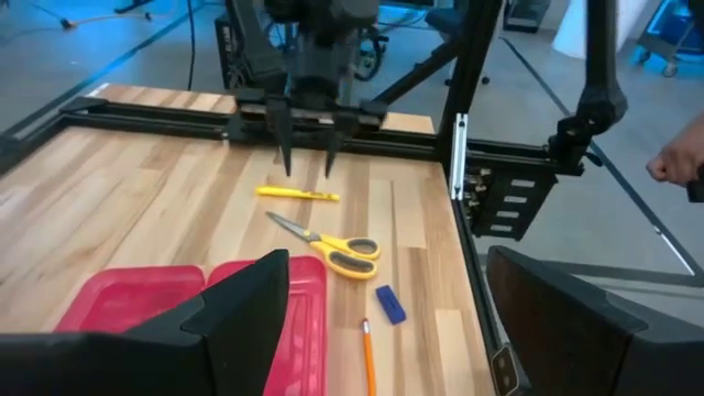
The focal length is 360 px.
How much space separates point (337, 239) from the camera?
0.52 metres

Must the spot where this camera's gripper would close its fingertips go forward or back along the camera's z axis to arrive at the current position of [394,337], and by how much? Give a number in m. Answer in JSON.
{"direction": "forward", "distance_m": 0.308}

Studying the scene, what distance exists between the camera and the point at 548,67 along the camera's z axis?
12.603 ft

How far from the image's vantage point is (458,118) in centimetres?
63.8

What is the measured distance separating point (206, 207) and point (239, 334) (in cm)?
52.7

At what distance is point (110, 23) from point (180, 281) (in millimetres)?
4597

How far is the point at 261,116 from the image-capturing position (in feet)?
1.49

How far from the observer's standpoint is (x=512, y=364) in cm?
35.1

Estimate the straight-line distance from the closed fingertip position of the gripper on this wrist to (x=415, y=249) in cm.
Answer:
42.9

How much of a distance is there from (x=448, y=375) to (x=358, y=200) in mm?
300

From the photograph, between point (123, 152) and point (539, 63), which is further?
point (539, 63)

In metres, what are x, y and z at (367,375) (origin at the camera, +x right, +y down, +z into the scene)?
(0.013, 0.186, 0.381)

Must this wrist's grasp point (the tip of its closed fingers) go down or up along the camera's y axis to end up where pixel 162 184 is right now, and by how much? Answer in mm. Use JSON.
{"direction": "up", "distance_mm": 48}

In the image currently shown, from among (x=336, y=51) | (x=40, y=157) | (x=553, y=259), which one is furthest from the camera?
(x=553, y=259)

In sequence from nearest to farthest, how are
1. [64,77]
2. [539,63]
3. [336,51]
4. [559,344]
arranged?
1. [559,344]
2. [336,51]
3. [64,77]
4. [539,63]

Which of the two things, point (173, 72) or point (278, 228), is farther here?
point (173, 72)

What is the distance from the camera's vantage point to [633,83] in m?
3.78

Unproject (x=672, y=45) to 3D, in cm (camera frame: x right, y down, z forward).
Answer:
(342.0, -168.5, 380.7)

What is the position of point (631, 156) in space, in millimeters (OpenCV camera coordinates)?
(2009, -328, 2562)

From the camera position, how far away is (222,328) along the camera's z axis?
0.207 feet

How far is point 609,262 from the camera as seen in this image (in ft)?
5.78

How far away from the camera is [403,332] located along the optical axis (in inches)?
16.68

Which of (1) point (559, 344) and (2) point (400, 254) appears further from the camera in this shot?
(2) point (400, 254)

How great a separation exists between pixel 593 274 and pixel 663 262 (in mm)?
465

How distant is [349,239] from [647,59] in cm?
519.2

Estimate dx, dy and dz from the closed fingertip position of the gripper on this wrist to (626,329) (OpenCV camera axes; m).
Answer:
(0.035, 0.002, -0.051)

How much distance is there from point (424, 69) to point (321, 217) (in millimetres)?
302
